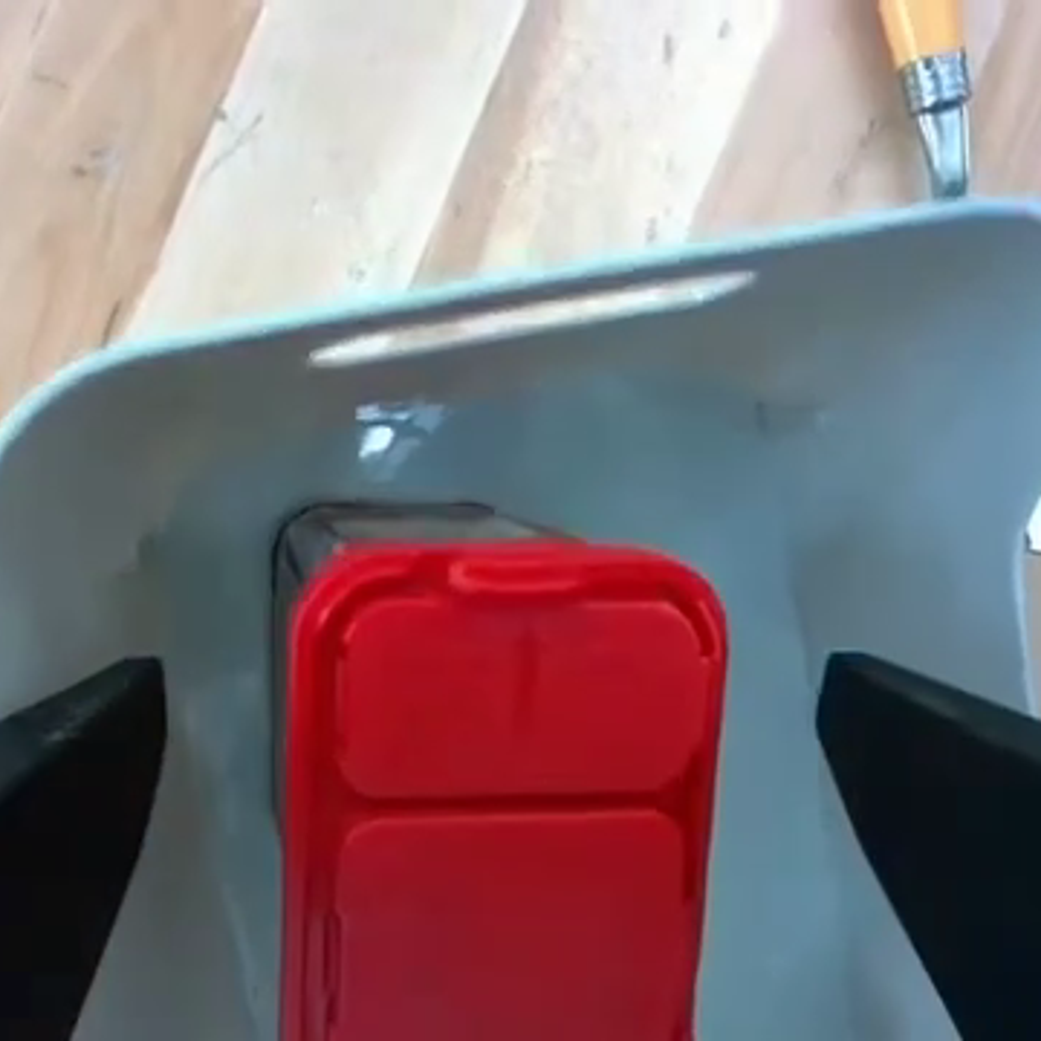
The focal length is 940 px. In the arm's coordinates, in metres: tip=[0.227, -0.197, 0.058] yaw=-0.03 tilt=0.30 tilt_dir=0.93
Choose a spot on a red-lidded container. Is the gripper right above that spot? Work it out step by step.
Red-lidded container: pixel (507, 663)
Spot straight below the gripper: (496, 692)
Offset right in the picture: about -0.002 m
Offset up in the picture: about 0.007 m
Picture right, in the arm's axes = (cos(yaw), sin(yaw)) = (cos(-0.03), sin(-0.03)) = (1.000, -0.030)
Picture up, in the arm's axes = (-sin(yaw), cos(yaw)) = (0.030, 1.000)
Move = offset right * picture right + offset up * picture up = -0.002 * (1.000, -0.030) + 0.007 * (0.030, 1.000) = (-0.002, 0.007) m
Target = tip + move = (0.227, -0.197) + (-0.002, 0.007) = (0.225, -0.190) m
Length of the move = sqrt((-0.002)^2 + 0.007^2) = 0.007 m
Lined up (within 0.02 m)? 0.007 < 0.02, so yes
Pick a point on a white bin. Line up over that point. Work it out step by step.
White bin: pixel (790, 406)
Spot straight below the gripper: (496, 692)
Offset right in the picture: about 0.078 m
Offset up in the picture: about 0.034 m
Picture right, in the arm's axes = (cos(yaw), sin(yaw)) = (cos(-0.03), sin(-0.03)) = (1.000, -0.030)
Picture up, in the arm's axes = (-sin(yaw), cos(yaw)) = (0.030, 1.000)
Move = offset right * picture right + offset up * picture up = 0.078 * (1.000, -0.030) + 0.034 * (0.030, 1.000) = (0.079, 0.032) m
Target = tip + move = (0.227, -0.197) + (0.079, 0.032) = (0.306, -0.165) m
Length of the move = sqrt(0.079^2 + 0.032^2) = 0.085 m
Lined up before moving (within 0.02 m)? 0.085 >= 0.02, so no
